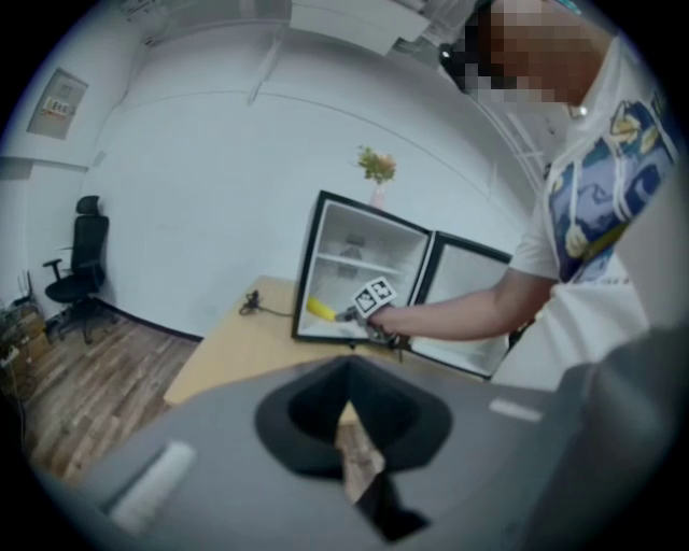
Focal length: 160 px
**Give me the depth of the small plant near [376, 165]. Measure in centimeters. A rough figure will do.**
57 centimeters.

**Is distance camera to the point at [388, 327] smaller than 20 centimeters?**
No.

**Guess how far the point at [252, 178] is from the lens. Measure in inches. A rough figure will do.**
36 inches.

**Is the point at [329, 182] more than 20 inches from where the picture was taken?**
Yes.

